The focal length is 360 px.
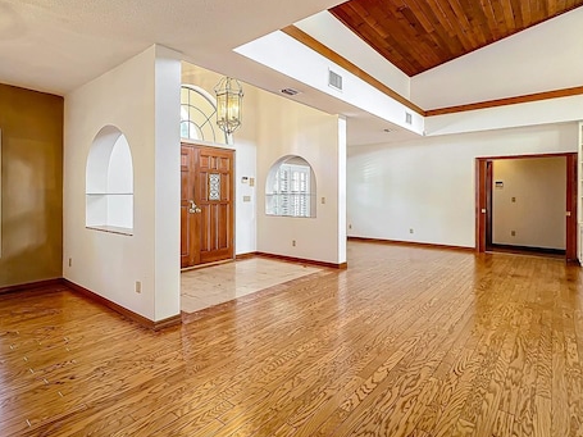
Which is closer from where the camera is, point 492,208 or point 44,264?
point 44,264

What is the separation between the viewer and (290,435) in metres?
1.97

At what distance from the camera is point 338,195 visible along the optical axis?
623 cm

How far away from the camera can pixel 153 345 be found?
9.72 ft

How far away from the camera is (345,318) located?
12.4ft

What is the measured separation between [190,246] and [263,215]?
1.79 m

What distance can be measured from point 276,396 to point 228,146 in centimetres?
509

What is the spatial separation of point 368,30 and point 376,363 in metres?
5.13

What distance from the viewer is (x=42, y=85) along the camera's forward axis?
4171mm

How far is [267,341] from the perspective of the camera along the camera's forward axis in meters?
3.14

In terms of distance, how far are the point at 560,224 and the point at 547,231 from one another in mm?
278

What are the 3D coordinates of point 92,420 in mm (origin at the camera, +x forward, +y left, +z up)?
(1976, 1129, -1138)

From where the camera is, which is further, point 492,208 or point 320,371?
point 492,208

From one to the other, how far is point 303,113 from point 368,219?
4.02m

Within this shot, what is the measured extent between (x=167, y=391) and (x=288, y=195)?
5367mm

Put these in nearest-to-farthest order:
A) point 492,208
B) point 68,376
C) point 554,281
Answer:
point 68,376 < point 554,281 < point 492,208

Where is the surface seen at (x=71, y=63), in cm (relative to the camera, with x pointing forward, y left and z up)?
(345, 234, 164)

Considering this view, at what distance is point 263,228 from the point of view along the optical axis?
731 cm

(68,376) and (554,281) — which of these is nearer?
(68,376)

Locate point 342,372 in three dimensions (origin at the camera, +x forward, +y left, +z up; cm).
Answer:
(267, -35, -109)

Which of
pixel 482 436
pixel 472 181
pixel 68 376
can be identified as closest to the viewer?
pixel 482 436

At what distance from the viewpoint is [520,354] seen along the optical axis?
121 inches

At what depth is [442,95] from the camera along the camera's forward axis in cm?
805
